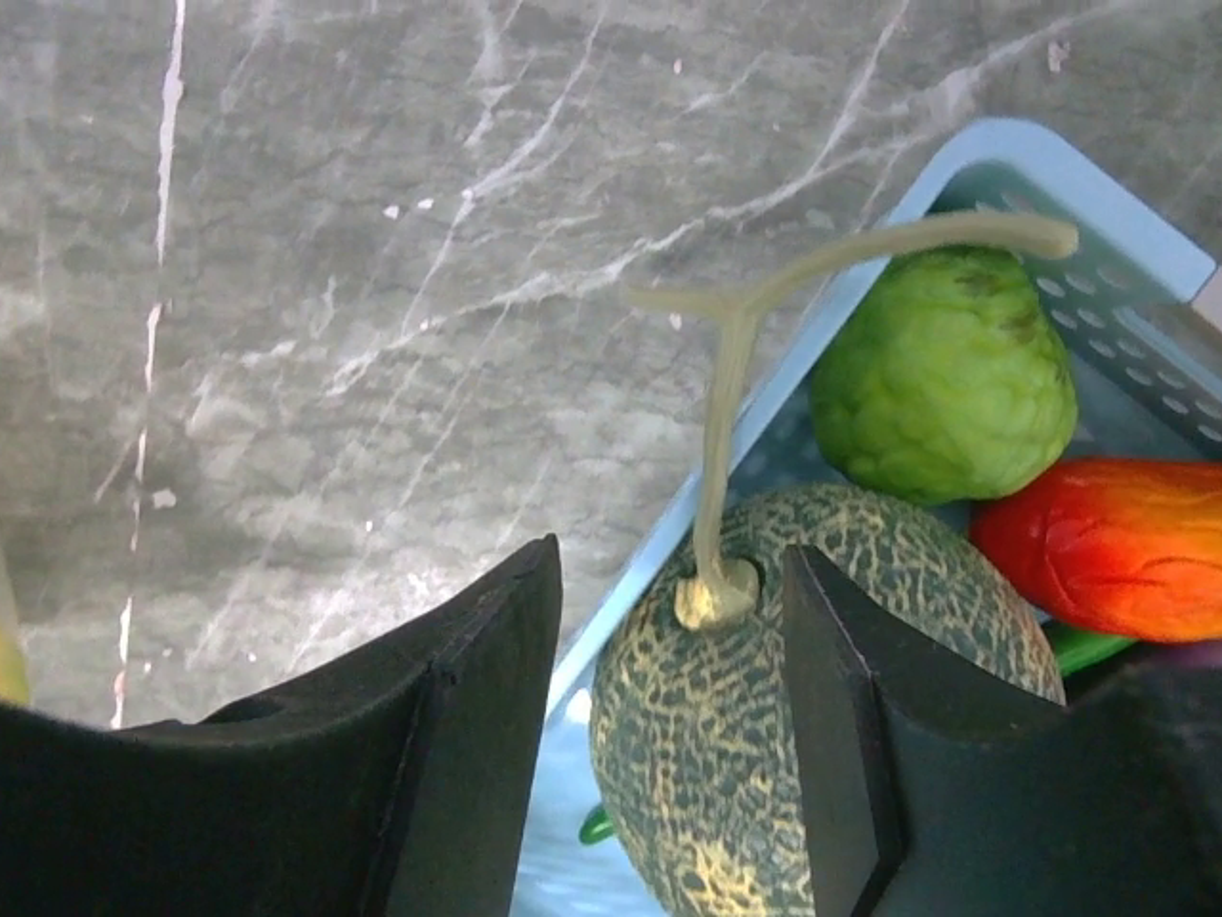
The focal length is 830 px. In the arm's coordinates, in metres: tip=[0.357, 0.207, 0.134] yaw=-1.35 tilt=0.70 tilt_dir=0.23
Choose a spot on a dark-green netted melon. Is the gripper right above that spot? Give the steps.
Dark-green netted melon: pixel (692, 749)
Spot straight below the gripper: (681, 506)
Offset right in the picture ≈ 0.003 m
Offset up in the picture ≈ -0.046 m
Picture right, in the arm's axes = (cos(yaw), sin(yaw)) = (cos(-1.35), sin(-1.35)) = (0.219, -0.976)
Picture up, in the arm's axes = (-sin(yaw), cos(yaw)) = (0.976, 0.219)
Move = offset right × picture right + offset up × picture up = 0.003 × (0.219, -0.976) + (-0.046) × (0.976, 0.219) = (-0.044, -0.013) m
New position = tip + move = (0.357, 0.207) + (-0.044, -0.013) = (0.313, 0.194) m
Length of the move = √((-0.044)² + (-0.013)²) = 0.046 m
Lined up (within 0.02 m)? 0.046 ≥ 0.02, so no
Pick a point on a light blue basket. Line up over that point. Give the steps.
Light blue basket: pixel (1209, 383)
Spot straight below the gripper: (681, 506)
Offset right in the picture ≈ 0.137 m
Offset up in the picture ≈ 0.026 m
Picture right, in the arm's axes = (cos(yaw), sin(yaw)) = (cos(-1.35), sin(-1.35)) = (0.219, -0.976)
Picture up, in the arm's axes = (-sin(yaw), cos(yaw)) = (0.976, 0.219)
Move = offset right × picture right + offset up × picture up = 0.137 × (0.219, -0.976) + 0.026 × (0.976, 0.219) = (0.055, -0.128) m
New position = tip + move = (0.357, 0.207) + (0.055, -0.128) = (0.412, 0.079) m
Length of the move = √(0.055² + (-0.128)²) = 0.139 m
Lined up to begin with (within 0.02 m)? 0.139 ≥ 0.02, so no
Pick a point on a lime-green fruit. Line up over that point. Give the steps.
Lime-green fruit: pixel (944, 396)
Spot straight below the gripper: (681, 506)
Offset right in the picture ≈ 0.063 m
Offset up in the picture ≈ 0.024 m
Picture right, in the arm's axes = (cos(yaw), sin(yaw)) = (cos(-1.35), sin(-1.35)) = (0.219, -0.976)
Picture up, in the arm's axes = (-sin(yaw), cos(yaw)) = (0.976, 0.219)
Move = offset right × picture right + offset up × picture up = 0.063 × (0.219, -0.976) + 0.024 × (0.976, 0.219) = (0.037, -0.056) m
New position = tip + move = (0.357, 0.207) + (0.037, -0.056) = (0.394, 0.151) m
Length of the move = √(0.037² + (-0.056)²) = 0.067 m
Lined up to begin with (within 0.02 m)? 0.067 ≥ 0.02, so no
